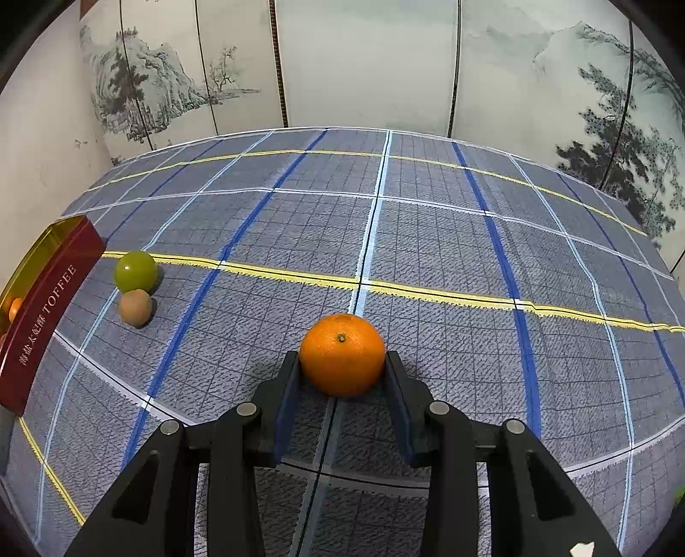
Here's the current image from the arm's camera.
Query: In the robot's view, is the mandarin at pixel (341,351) narrower than 0.08 m?
Result: Yes
Query: Compared to the green fruit at pixel (136,269), is the mandarin more to the left or to the right in this photo?
Result: right
